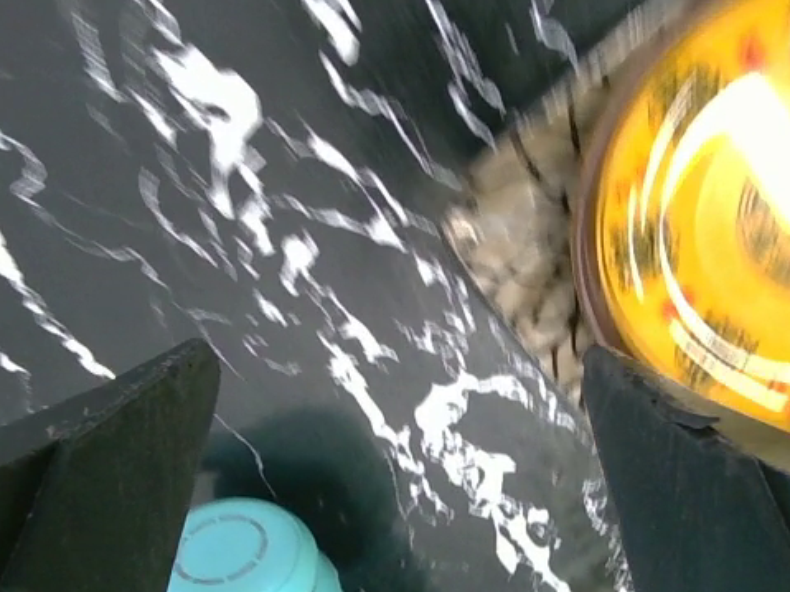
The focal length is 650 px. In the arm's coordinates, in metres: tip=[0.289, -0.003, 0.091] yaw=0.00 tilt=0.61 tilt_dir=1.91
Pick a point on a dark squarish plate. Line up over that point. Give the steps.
Dark squarish plate: pixel (526, 243)
Spot straight below the gripper: (459, 265)
Gap right in the image ≈ 0.024 m
Gap up in the image ≈ 0.015 m
Image right, in the arm's axes = (cos(yaw), sin(yaw)) = (cos(0.00), sin(0.00)) = (1.000, 0.000)
Image up, in the arm's axes = (-sin(yaw), cos(yaw)) = (0.000, 1.000)
Move = gap right · image right + gap up · image up = 0.024 · (1.000, 0.000) + 0.015 · (0.000, 1.000) = (0.024, 0.015) m
Goal = tip + move = (0.289, -0.003) + (0.024, 0.015) = (0.313, 0.012) m
Length of the move = √(0.024² + 0.015²) = 0.028 m
Lined up before moving (within 0.02 m)? 0.028 ≥ 0.02, so no
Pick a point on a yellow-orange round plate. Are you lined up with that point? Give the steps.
Yellow-orange round plate: pixel (772, 202)
Spot straight below the gripper: (459, 265)
Gap right in the image ≈ 0.092 m
Gap up in the image ≈ 0.030 m
Image right, in the arm's axes = (cos(yaw), sin(yaw)) = (cos(0.00), sin(0.00)) = (1.000, 0.000)
Image up, in the arm's axes = (-sin(yaw), cos(yaw)) = (0.000, 1.000)
Move = gap right · image right + gap up · image up = 0.092 · (1.000, 0.000) + 0.030 · (0.000, 1.000) = (0.092, 0.030) m
Goal = tip + move = (0.289, -0.003) + (0.092, 0.030) = (0.381, 0.027) m
Length of the move = √(0.092² + 0.030²) = 0.097 m
Lined up (within 0.02 m)? 0.097 ≥ 0.02, so no
